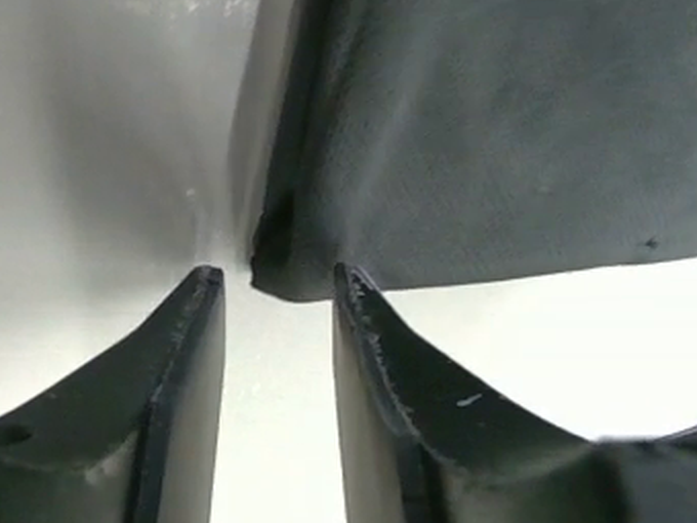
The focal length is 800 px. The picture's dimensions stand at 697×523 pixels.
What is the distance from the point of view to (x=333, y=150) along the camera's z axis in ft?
0.478

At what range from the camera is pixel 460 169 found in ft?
0.558

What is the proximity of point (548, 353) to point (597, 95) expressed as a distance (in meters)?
0.092

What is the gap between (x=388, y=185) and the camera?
6.41 inches

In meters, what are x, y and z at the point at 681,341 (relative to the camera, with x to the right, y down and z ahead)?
(0.111, 0.026, 0.285)

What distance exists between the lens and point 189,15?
0.117 m

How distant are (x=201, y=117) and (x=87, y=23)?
0.026m

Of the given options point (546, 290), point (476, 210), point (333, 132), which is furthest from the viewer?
point (546, 290)

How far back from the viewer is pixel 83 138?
121mm

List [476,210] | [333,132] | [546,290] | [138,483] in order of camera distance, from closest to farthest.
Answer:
[138,483] < [333,132] < [476,210] < [546,290]

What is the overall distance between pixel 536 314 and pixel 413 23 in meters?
0.111

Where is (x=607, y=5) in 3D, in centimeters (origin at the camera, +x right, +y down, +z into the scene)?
(5.1, -5.1, 15.9)

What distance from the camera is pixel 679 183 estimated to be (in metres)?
0.217

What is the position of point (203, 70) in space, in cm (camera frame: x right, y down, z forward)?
(-2.3, -3.0, 12.4)

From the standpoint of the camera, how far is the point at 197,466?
110 mm

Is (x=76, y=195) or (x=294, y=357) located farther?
(x=294, y=357)

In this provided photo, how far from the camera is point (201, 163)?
13.6 cm

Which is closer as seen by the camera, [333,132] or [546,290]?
[333,132]

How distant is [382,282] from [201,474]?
7.5cm

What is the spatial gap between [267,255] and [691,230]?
139 millimetres

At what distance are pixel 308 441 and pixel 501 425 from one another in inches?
5.38

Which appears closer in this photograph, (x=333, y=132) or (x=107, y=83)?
(x=107, y=83)

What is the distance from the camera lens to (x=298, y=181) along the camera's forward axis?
0.149m
